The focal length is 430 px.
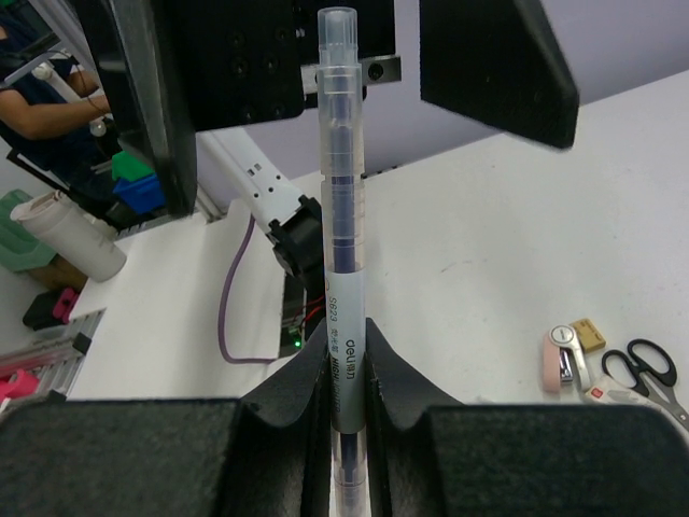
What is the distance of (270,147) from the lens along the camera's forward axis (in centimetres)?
78.5

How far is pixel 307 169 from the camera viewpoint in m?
0.825

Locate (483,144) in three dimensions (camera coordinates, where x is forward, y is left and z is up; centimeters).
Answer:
(71.7, -22.2, 20.4)

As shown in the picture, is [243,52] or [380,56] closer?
[243,52]

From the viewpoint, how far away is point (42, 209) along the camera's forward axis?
0.739m

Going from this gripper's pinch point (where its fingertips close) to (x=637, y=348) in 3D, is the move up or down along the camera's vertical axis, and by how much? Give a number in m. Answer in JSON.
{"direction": "down", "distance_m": 0.065}

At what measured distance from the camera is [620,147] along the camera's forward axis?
601 millimetres

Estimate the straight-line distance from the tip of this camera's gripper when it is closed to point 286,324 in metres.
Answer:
0.473

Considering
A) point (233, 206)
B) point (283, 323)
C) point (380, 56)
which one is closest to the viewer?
point (380, 56)

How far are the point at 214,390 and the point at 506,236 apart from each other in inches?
17.59

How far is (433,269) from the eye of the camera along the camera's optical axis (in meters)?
0.580

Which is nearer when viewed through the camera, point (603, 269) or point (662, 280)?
point (662, 280)

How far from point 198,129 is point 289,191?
368 mm

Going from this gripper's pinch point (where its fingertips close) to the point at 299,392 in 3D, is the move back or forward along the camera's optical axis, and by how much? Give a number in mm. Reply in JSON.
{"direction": "back", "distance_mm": 69}

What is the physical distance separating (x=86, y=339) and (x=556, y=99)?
0.846 m

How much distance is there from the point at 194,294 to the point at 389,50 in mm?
646

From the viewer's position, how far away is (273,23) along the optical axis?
136 mm

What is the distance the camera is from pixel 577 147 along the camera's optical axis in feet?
2.076

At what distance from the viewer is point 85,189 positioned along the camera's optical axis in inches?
59.65

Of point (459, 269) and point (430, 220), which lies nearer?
point (459, 269)

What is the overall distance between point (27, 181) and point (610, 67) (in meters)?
2.686

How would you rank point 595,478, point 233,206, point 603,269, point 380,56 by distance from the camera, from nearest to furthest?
point 595,478 < point 380,56 < point 603,269 < point 233,206

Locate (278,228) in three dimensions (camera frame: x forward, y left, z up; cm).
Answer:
(50.5, 8.9, 4.3)

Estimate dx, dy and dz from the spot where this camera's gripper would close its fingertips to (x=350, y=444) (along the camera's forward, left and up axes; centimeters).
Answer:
(-3.5, -0.1, -3.1)

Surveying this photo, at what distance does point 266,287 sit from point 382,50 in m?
0.545

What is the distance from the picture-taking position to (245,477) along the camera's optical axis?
3.3 cm

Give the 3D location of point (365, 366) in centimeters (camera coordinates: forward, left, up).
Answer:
(10.5, -0.3, -2.5)
